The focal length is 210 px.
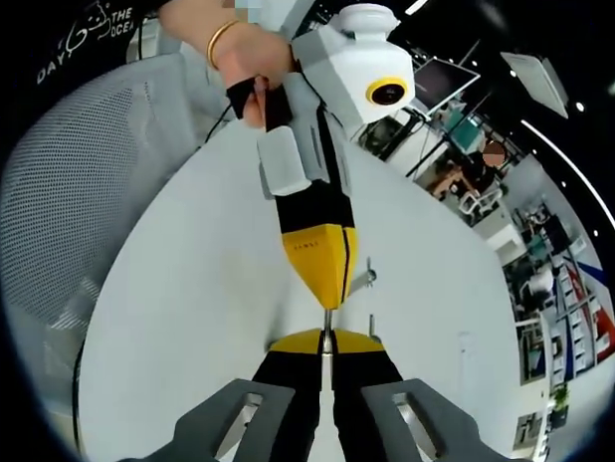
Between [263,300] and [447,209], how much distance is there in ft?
2.197

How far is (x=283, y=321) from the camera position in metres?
0.209

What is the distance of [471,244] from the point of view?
1.862ft

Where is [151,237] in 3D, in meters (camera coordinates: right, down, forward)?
(-0.177, 0.006, 0.191)

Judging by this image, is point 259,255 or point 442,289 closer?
point 259,255

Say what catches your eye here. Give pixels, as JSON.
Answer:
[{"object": "thin cotter pin", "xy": [327, 321]}]

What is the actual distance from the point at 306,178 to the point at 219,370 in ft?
0.611

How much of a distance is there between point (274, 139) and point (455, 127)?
1.849 meters

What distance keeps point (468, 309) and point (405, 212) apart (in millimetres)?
287

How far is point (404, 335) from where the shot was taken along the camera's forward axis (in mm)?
260

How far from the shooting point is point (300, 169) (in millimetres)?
90

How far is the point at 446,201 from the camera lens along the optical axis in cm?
200.5

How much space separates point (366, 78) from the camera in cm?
9.3

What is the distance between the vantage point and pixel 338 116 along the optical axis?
5.33 inches

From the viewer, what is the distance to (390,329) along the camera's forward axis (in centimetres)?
25.7

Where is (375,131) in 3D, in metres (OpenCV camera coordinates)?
(0.771, -1.146, 2.144)

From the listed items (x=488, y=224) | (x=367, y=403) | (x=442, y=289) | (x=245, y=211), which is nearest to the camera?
(x=367, y=403)

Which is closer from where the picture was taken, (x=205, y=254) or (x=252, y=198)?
(x=205, y=254)
